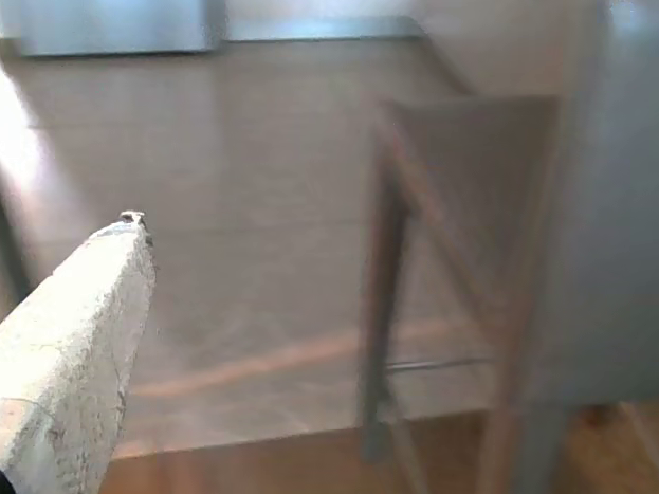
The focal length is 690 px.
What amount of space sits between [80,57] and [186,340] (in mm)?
1512

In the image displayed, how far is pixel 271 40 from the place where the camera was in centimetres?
251.2

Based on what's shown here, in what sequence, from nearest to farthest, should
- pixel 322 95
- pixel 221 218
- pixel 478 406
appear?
pixel 478 406 → pixel 221 218 → pixel 322 95

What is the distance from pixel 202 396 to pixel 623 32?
3.151ft

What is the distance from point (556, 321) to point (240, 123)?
170.2 centimetres

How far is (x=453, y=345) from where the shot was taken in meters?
1.233

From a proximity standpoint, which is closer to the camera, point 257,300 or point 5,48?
point 257,300

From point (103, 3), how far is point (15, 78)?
36.4 centimetres

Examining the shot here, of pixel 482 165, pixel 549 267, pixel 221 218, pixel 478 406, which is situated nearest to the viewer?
pixel 549 267

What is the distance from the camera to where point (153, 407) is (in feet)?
3.612

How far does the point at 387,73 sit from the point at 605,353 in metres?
2.031

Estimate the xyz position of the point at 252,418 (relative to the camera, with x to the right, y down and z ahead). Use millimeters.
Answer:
(-123, 274, 1086)

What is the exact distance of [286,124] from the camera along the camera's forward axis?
1.982m

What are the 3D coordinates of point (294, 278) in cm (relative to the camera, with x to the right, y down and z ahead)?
(-7.0, 6.7, 138.9)

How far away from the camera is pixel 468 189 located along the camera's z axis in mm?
580

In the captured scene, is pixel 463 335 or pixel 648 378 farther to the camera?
pixel 463 335

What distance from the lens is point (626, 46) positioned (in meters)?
0.290

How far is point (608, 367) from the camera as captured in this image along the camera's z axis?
40.5 centimetres

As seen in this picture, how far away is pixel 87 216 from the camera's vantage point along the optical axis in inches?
61.83

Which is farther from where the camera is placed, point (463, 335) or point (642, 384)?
point (463, 335)

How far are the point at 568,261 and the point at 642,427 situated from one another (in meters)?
0.849

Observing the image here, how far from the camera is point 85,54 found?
7.631 ft

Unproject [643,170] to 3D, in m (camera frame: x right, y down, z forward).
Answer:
(0.151, -0.036, 0.325)
